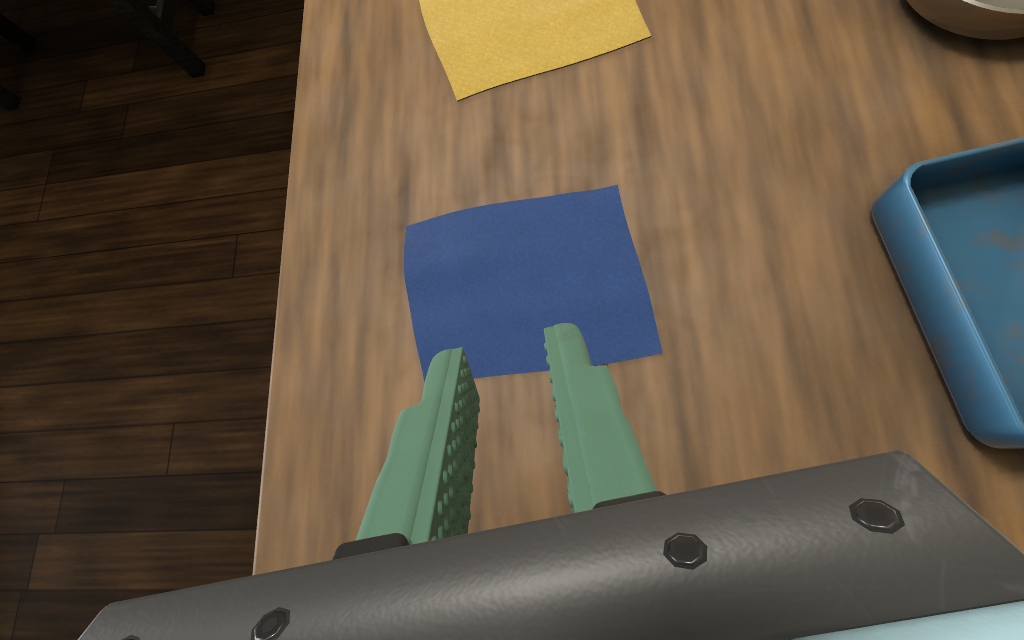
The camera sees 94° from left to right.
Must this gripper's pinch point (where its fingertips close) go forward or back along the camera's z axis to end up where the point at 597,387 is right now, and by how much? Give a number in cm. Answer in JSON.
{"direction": "back", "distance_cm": 4.2}

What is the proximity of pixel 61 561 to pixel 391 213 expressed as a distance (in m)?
1.458

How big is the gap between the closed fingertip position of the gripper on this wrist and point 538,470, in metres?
0.133

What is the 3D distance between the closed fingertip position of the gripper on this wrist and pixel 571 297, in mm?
140

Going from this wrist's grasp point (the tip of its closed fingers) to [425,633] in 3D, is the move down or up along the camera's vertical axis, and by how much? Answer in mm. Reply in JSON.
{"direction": "down", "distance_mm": 21}

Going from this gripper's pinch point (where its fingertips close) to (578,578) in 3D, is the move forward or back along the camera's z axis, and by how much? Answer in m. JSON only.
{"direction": "back", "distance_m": 0.098}

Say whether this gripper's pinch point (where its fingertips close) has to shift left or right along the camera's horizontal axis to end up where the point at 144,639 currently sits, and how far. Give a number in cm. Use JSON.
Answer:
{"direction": "left", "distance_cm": 4.7}

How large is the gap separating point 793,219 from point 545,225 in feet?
0.469

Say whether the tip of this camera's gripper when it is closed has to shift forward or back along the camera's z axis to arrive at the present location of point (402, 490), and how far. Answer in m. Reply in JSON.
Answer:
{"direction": "back", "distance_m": 0.058}

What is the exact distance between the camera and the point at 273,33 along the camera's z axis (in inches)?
58.71

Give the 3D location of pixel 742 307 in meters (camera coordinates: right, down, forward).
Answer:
(0.129, -0.007, 0.269)

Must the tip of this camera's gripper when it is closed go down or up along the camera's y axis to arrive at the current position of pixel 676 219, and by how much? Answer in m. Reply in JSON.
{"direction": "up", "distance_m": 0.074}

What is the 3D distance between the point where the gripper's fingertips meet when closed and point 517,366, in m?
0.129

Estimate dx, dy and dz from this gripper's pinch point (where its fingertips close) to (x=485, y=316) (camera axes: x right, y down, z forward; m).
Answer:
(-0.016, -0.016, 0.139)

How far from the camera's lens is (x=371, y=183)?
331 millimetres

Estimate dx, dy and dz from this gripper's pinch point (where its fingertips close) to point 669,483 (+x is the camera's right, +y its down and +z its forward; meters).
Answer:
(0.083, 0.072, 0.100)

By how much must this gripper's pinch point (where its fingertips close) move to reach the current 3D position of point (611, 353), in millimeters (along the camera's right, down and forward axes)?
(57, 5, 121)

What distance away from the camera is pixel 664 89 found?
31.2 centimetres

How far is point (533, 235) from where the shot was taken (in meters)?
0.300

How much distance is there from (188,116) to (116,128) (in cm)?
25.2
